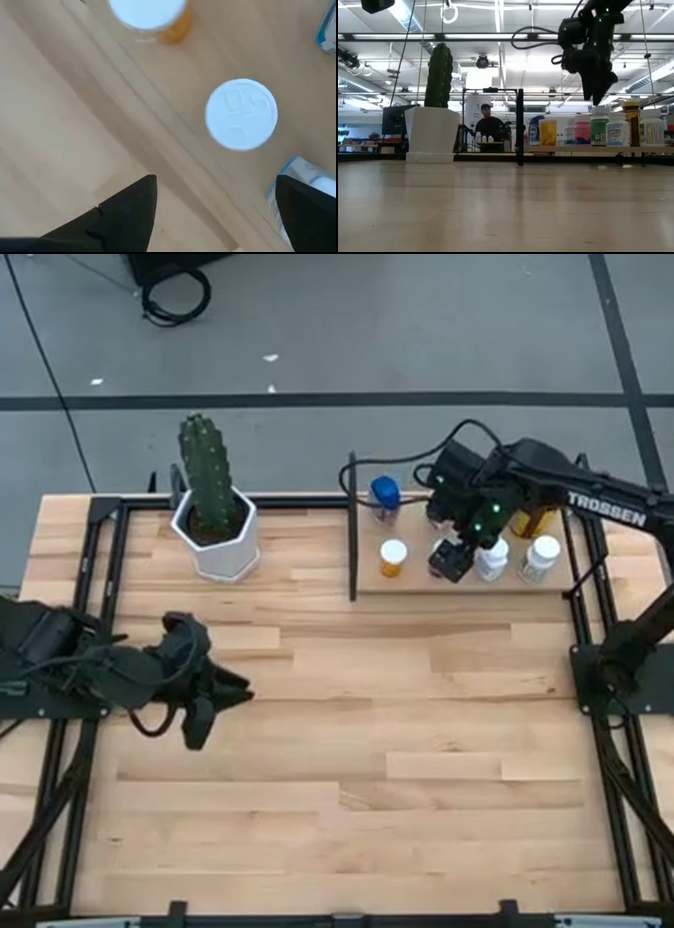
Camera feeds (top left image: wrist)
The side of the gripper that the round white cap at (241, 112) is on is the right.
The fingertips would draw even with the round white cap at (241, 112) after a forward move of 3.4 cm.
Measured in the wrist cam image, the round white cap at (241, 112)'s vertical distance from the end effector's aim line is 2.3 cm up.
